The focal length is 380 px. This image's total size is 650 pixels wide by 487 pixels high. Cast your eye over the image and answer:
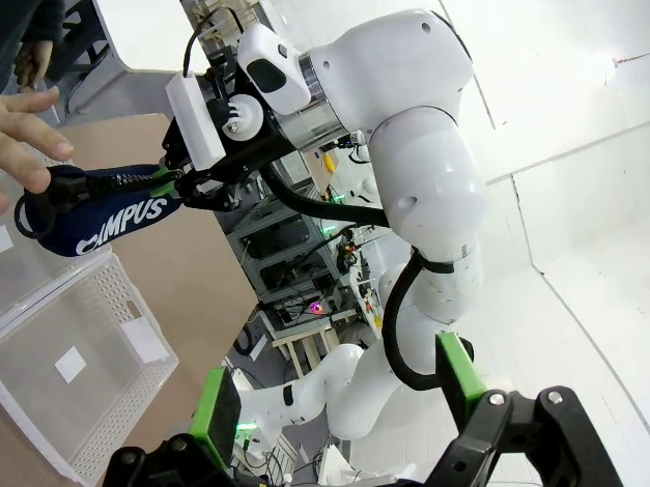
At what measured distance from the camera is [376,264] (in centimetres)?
256.5

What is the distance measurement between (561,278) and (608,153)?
1.700 meters

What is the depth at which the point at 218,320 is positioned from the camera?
85.1 cm

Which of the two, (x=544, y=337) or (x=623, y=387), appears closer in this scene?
(x=623, y=387)

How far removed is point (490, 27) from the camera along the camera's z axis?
3373 mm

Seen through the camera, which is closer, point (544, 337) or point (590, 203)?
point (544, 337)

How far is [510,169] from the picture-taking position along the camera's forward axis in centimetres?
395.1

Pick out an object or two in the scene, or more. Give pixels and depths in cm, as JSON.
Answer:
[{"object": "pouch", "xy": [104, 220], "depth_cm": 32.6}]

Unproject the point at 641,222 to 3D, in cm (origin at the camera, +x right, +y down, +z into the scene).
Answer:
(414.9, -30.3, 367.9)

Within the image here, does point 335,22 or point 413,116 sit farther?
point 335,22

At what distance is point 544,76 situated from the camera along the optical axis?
3461 mm

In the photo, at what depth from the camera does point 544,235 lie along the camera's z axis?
4167 millimetres

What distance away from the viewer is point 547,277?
3.947 meters

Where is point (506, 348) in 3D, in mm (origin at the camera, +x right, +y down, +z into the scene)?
(1759, 1013, 3262)

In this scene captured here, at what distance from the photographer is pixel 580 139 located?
143.64 inches

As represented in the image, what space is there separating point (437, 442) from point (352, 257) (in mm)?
1647

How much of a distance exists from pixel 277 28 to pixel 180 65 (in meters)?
2.166

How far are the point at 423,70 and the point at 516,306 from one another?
13.563 ft
